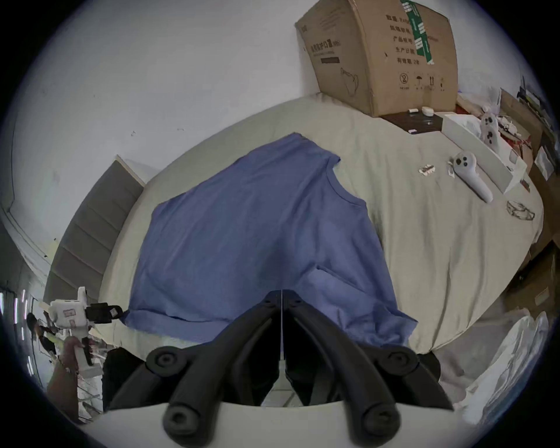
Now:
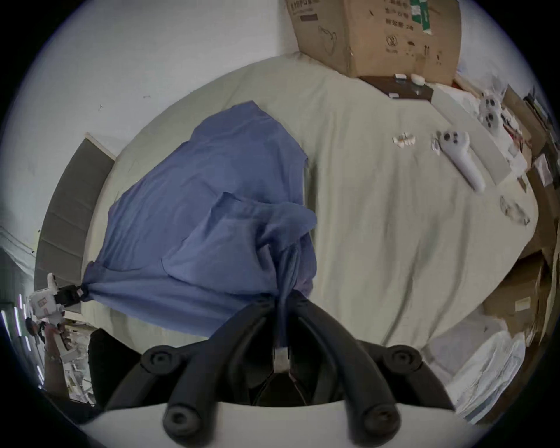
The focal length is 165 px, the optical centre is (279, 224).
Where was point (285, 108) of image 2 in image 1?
[327, 146]
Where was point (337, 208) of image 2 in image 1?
[387, 227]
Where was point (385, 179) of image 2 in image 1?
[418, 202]
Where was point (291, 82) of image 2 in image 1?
[324, 122]
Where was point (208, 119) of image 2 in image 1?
[255, 152]
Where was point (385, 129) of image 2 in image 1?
[411, 162]
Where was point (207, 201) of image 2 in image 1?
[272, 223]
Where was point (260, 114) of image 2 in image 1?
[307, 150]
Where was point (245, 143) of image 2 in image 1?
[300, 175]
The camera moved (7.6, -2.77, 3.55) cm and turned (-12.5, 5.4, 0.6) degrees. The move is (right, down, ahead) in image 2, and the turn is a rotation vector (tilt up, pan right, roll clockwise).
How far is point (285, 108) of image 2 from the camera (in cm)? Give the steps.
In image 1: (327, 146)
Lens distortion: too large to triangulate
Estimated depth ≈ 31.9 cm
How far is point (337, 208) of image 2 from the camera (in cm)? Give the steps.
In image 1: (387, 227)
Lens distortion: too large to triangulate
Estimated depth ≈ 19.9 cm
